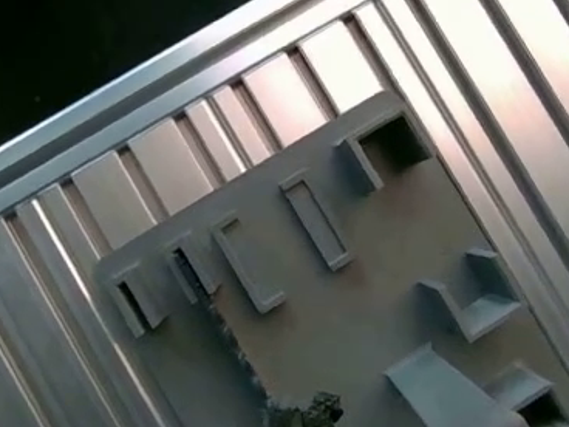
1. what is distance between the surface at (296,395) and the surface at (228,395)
roughly 1.6 inches
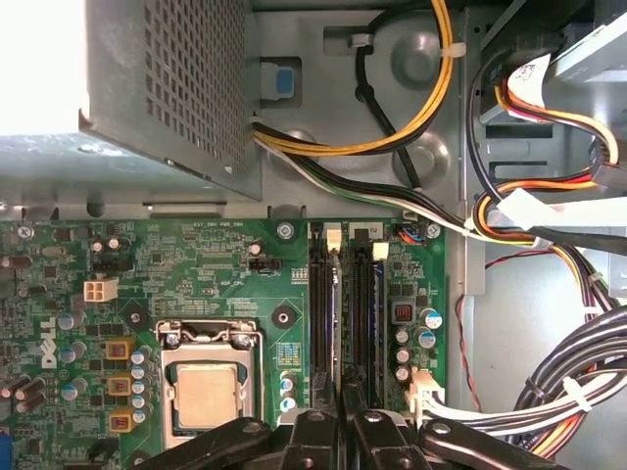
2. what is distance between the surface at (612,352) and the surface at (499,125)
roughly 4.5 inches
